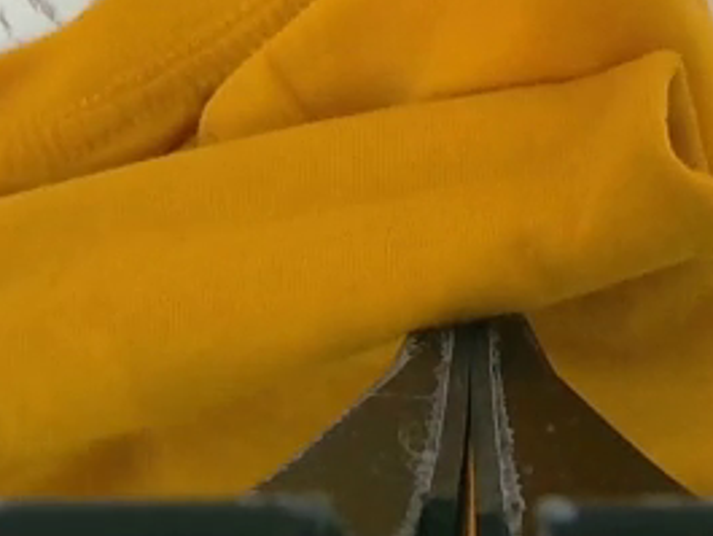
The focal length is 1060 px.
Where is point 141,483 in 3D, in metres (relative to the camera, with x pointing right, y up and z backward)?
(-0.036, -0.036, -0.187)

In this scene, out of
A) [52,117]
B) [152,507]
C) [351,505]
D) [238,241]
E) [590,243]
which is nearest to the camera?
[152,507]

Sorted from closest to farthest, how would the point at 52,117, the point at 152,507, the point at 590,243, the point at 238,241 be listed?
the point at 152,507
the point at 590,243
the point at 238,241
the point at 52,117

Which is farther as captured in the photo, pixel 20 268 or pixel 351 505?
pixel 20 268

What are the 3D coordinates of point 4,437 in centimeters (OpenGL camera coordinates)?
(-5.5, -2.6, -17.8)

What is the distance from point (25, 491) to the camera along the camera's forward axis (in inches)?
7.40

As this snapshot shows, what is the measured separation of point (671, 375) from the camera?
0.15m

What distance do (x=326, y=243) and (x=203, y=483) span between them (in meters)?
0.05

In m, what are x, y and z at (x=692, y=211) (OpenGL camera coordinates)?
(0.045, 0.008, -0.138)

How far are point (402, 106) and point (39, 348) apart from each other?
2.68 inches

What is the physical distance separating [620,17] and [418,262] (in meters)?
0.05

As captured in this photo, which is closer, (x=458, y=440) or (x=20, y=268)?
(x=458, y=440)

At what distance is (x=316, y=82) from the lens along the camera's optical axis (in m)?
0.17

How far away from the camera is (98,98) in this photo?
186 mm

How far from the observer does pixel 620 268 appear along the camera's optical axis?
142 mm

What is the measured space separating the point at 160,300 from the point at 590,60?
2.91 inches

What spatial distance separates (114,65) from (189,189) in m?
0.03

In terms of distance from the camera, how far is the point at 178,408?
0.17 metres

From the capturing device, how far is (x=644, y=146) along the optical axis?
13.9 cm

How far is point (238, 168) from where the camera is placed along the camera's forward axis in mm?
163

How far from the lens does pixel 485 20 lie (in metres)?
0.15

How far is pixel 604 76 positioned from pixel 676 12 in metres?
0.01
